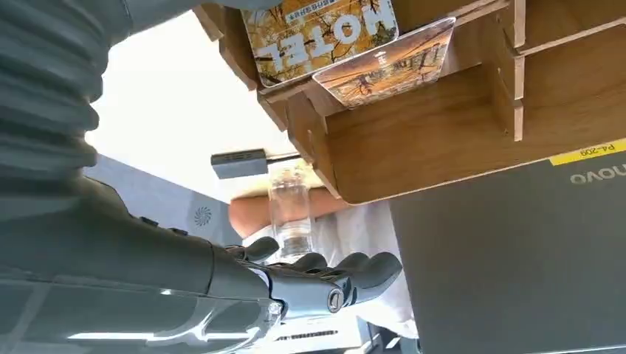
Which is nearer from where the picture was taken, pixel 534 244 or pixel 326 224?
pixel 534 244

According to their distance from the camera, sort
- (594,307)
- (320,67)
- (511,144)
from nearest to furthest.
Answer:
(320,67) → (511,144) → (594,307)

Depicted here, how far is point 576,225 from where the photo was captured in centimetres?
24.4

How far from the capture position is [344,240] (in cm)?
59.5

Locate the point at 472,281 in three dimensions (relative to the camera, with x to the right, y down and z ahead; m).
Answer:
(0.124, 0.080, 0.249)

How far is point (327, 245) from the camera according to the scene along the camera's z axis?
0.575 m

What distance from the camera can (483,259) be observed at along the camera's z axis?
0.832 ft

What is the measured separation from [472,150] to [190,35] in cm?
19.8

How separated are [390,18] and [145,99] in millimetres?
247

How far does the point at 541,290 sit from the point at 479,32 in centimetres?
19.0

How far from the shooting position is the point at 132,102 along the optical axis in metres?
0.285

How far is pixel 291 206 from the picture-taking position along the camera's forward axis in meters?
0.466

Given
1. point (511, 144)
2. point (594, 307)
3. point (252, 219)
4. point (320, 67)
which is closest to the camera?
point (320, 67)

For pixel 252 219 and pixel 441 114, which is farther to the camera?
pixel 252 219

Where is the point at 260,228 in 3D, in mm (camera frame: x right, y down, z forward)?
(-87, 81, 529)

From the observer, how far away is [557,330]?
215 mm

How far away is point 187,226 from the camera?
1.483 meters

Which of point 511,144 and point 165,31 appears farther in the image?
point 165,31

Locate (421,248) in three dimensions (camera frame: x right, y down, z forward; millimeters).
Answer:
(93, 60, 276)

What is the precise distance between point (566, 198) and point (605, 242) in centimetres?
4.0

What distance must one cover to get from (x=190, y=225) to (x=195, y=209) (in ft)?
0.262

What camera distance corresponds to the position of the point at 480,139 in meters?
0.169

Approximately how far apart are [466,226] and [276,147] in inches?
9.47
